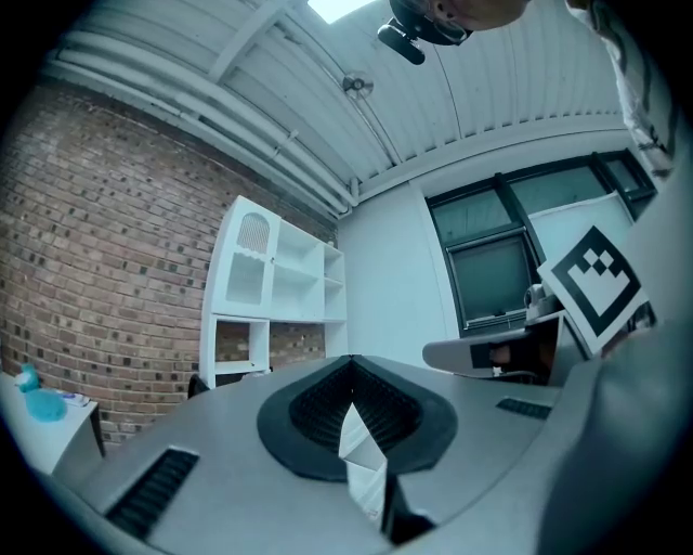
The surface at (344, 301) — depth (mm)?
Approx. 1387 millimeters

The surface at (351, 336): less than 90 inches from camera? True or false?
True

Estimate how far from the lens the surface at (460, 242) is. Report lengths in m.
Approx. 1.463 meters

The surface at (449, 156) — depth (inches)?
Approx. 52.6 inches

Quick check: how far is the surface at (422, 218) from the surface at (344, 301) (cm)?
Approx. 109.8 centimeters

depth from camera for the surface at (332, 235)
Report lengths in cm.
Approx. 203.1 centimeters

